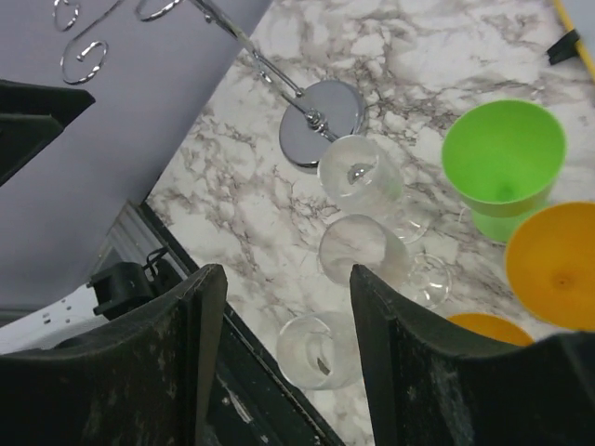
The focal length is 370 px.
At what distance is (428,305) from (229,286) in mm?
309

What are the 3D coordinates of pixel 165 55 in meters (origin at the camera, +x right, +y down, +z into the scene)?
(-0.252, -0.319, 0.676)

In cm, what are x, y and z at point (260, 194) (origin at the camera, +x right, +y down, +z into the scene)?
(-6.5, -5.1, 59.7)

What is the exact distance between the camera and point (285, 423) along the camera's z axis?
0.477 meters

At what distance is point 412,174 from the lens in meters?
0.471

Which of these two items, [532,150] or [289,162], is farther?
[289,162]

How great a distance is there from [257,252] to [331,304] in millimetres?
151

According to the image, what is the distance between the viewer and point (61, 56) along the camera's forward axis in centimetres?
57.2

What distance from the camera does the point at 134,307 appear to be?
1.718ft

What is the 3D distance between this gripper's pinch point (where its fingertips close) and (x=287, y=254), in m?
0.394

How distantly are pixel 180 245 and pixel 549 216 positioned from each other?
57.6cm

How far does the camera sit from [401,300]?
10.0 cm

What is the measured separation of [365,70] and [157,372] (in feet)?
1.820

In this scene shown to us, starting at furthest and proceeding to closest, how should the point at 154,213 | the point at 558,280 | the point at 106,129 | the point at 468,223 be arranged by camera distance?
the point at 154,213 → the point at 106,129 → the point at 468,223 → the point at 558,280

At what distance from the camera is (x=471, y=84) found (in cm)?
45.8

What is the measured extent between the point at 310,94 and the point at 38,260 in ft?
2.066

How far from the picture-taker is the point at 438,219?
440mm

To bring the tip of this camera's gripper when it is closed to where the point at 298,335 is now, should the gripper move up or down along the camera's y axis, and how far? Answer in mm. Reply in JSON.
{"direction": "down", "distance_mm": 73}

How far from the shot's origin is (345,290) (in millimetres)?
481

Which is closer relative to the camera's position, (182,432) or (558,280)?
(182,432)

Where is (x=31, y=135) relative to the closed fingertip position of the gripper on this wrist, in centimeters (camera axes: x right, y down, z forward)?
(-18.1, -8.2, 10.1)

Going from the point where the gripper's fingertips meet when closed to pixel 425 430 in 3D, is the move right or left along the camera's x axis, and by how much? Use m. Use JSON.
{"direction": "right", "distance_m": 0.029}

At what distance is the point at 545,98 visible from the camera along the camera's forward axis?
41.0 cm

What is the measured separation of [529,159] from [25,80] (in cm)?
68.8

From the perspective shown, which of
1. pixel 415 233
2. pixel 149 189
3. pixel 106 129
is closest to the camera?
pixel 415 233

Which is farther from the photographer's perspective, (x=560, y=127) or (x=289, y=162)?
(x=289, y=162)

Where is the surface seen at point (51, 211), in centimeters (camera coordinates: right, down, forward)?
(-47.7, -2.7, 69.1)
